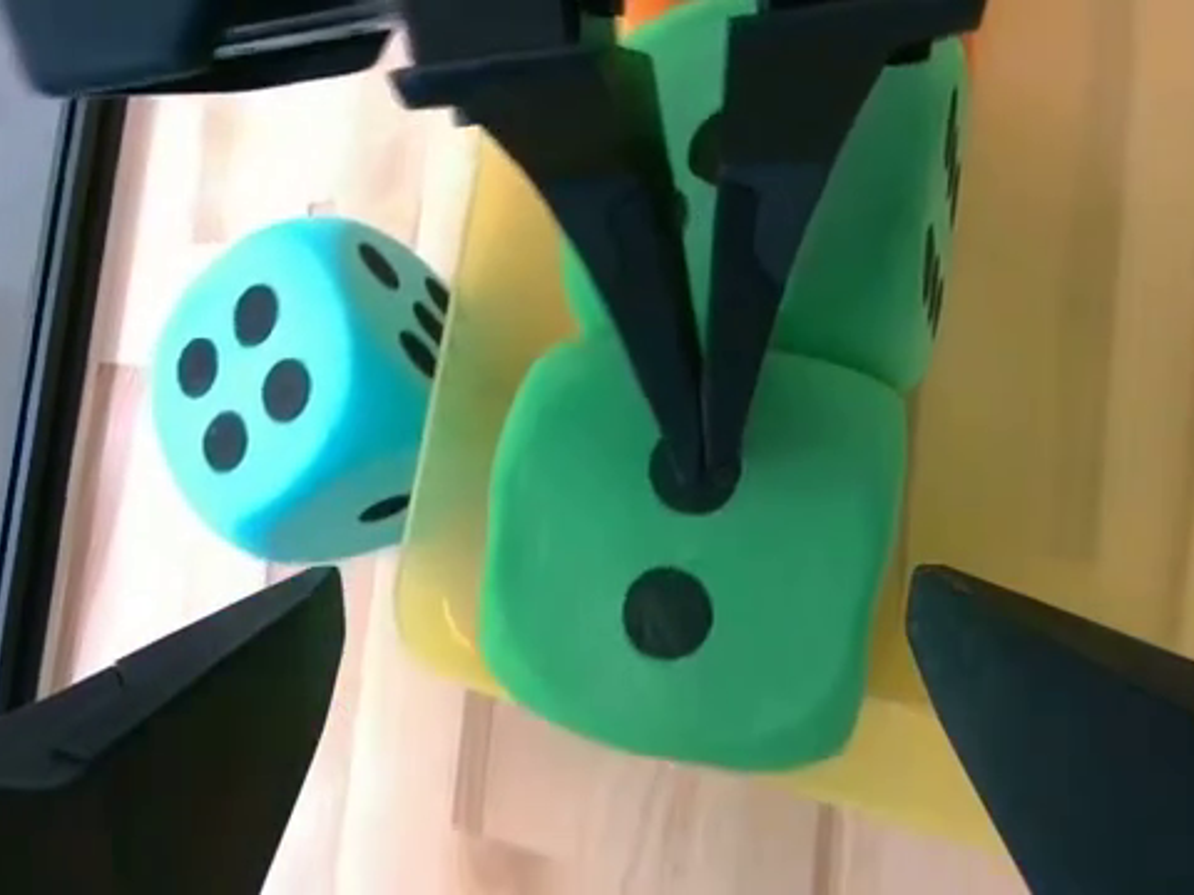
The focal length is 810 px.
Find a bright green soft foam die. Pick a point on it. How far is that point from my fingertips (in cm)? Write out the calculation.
Where the fingertips would meet: at (631, 596), depth ≈ 11.0 cm
Bright green soft foam die: at (675, 622), depth ≈ 14.8 cm
Ahead = object depth − fingertip depth = 14.8 − 11.0 = 3.8 cm
Right of the fingertips ≈ 1.2 cm
Down from the fingertips ≈ 1.2 cm
Distance = √(ahead² + right² + down²) = √(3.8² + 1.2² + 1.2²) = 4.2 cm
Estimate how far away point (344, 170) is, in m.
0.321
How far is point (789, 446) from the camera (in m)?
0.144
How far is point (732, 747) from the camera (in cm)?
14.3
